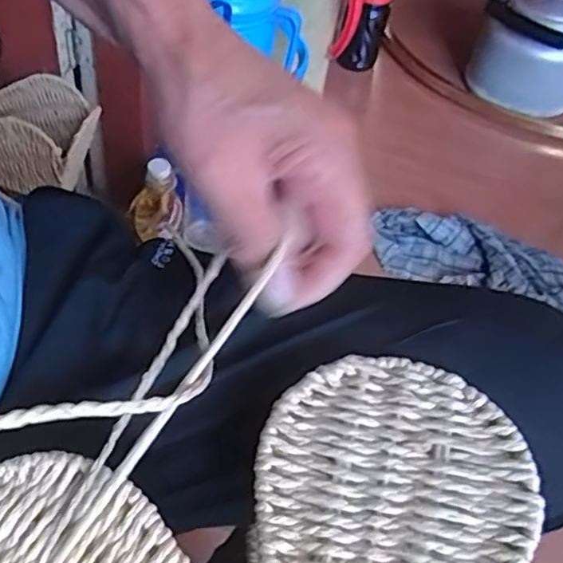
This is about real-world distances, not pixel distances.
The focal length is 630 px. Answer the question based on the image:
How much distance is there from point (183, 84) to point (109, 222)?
0.472ft

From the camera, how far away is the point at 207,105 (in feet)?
0.902

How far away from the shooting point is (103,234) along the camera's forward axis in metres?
0.391

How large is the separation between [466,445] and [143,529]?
143 millimetres

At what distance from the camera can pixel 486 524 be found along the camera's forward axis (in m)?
0.265

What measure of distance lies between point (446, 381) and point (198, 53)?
0.605 ft

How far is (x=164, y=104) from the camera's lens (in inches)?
11.28

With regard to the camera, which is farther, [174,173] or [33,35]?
[174,173]

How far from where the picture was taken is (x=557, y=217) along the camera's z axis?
1.285 meters

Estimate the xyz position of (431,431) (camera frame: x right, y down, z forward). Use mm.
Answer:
(64, 67, 288)

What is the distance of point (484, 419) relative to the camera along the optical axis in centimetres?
29.3

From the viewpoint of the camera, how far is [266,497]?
267 millimetres

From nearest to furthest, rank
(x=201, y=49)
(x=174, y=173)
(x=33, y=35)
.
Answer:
1. (x=201, y=49)
2. (x=33, y=35)
3. (x=174, y=173)

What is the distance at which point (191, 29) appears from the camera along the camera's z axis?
28.5cm

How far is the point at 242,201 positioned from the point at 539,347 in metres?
0.165

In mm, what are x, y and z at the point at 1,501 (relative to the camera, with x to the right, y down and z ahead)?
(-119, 93, 248)

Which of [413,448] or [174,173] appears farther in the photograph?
[174,173]

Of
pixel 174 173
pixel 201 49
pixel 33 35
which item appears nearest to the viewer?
pixel 201 49

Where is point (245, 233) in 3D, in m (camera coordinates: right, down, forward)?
(-0.018, -0.022, 0.294)

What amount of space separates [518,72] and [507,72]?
20mm

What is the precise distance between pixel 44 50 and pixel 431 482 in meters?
0.751

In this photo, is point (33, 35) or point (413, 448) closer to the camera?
point (413, 448)

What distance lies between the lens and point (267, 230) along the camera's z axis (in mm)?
295
